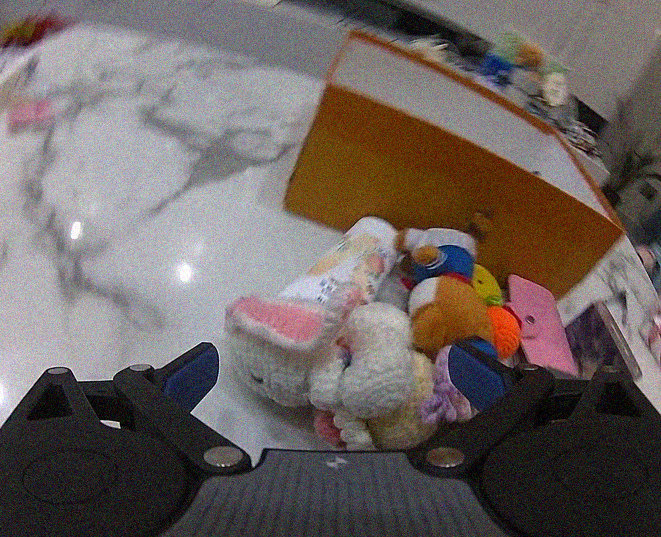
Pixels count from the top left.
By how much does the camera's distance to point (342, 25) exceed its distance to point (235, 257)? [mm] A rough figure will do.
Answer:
1018 mm
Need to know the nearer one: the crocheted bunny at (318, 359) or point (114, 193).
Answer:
The crocheted bunny at (318, 359)
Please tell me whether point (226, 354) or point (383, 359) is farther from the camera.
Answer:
Point (226, 354)
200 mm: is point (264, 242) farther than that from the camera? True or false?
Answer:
True
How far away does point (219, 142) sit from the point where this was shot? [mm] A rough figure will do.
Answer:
344 mm
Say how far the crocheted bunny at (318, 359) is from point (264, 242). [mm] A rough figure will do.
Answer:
140 mm
